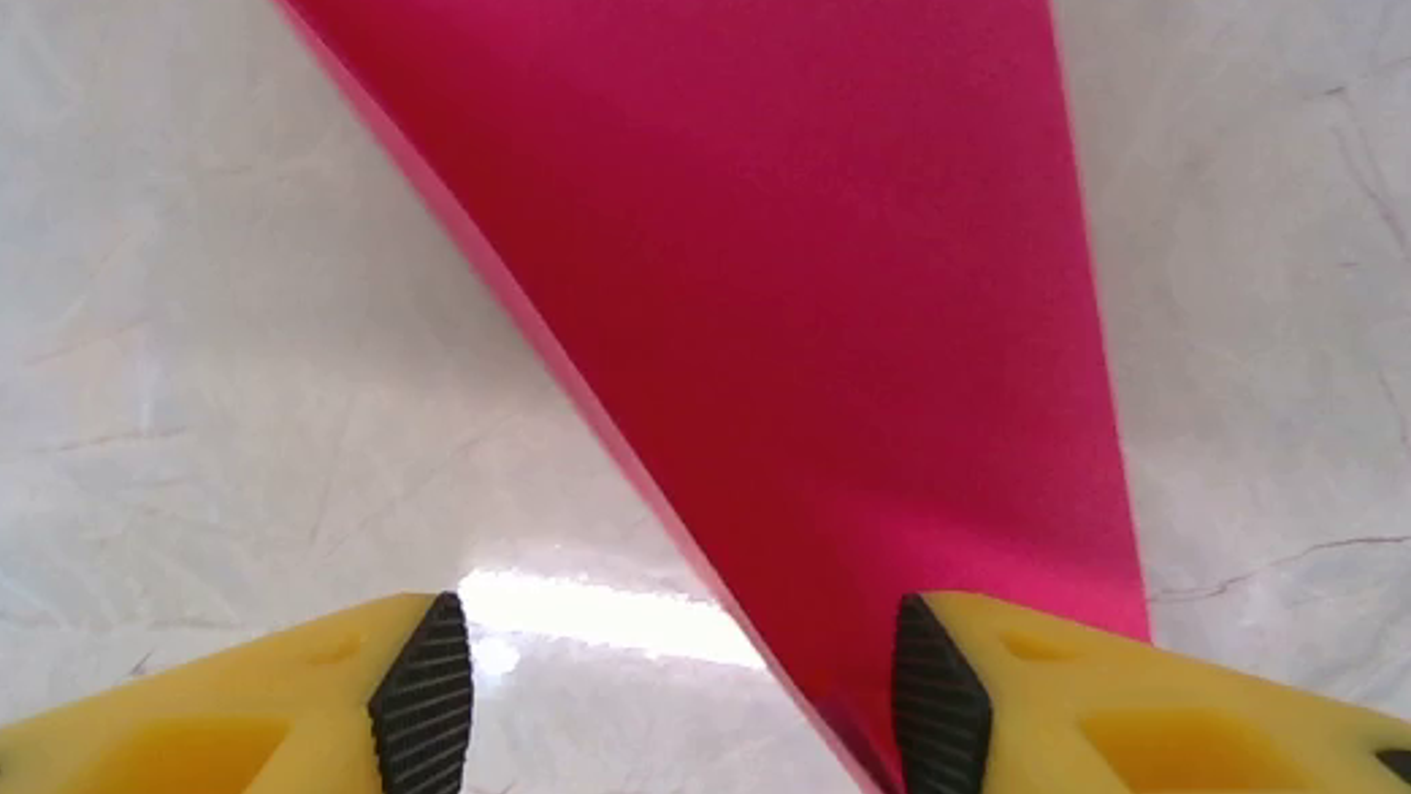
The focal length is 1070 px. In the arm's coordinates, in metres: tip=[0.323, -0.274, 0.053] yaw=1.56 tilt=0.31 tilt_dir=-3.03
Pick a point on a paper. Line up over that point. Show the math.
Paper: at (724, 98)
Going straight down, the gripper lands at: (688, 500)
Offset right in the picture ≈ 0.003 m
Offset up in the picture ≈ 0.047 m
Picture right, in the arm's axes = (cos(yaw), sin(yaw)) = (cos(1.56), sin(1.56)) = (0.011, 1.000)
Picture up, in the arm's axes = (-sin(yaw), cos(yaw)) = (-1.000, 0.011)
Move = offset right × picture right + offset up × picture up = 0.003 × (0.011, 1.000) + 0.047 × (-1.000, 0.011) = (-0.047, 0.004) m
New position = tip + move = (0.323, -0.274) + (-0.047, 0.004) = (0.276, -0.270) m
Distance to move = √((-0.047)² + 0.004²) = 0.047 m
Lined up before moving (within 0.02 m)? 0.047 ≥ 0.02, so no
